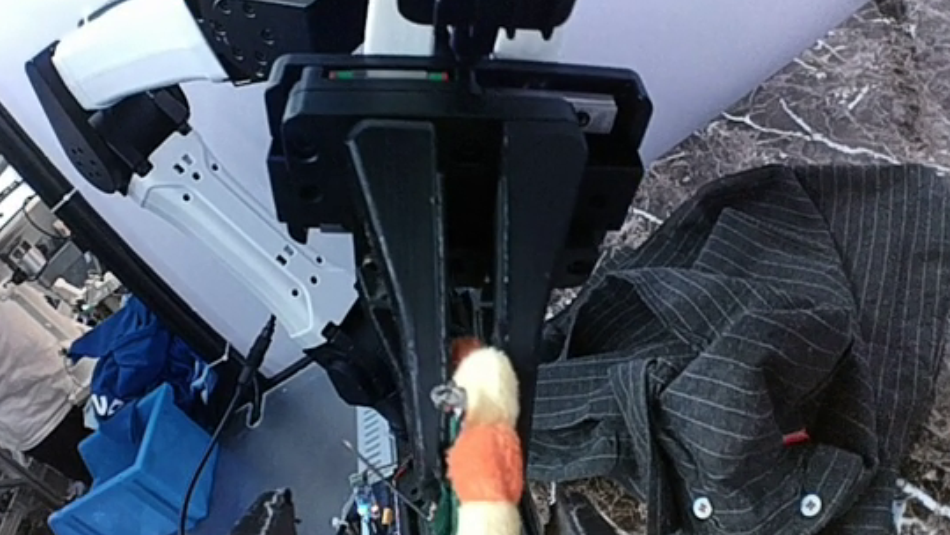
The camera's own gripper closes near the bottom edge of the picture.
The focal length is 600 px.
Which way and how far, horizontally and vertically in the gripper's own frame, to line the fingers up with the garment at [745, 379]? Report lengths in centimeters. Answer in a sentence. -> Move the gripper 14.7 cm to the right and 8.6 cm down.
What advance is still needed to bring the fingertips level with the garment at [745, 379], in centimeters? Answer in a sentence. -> Counting only the direction the gripper points, the garment at [745, 379] is ahead of the jaw tips by 12.5 cm.
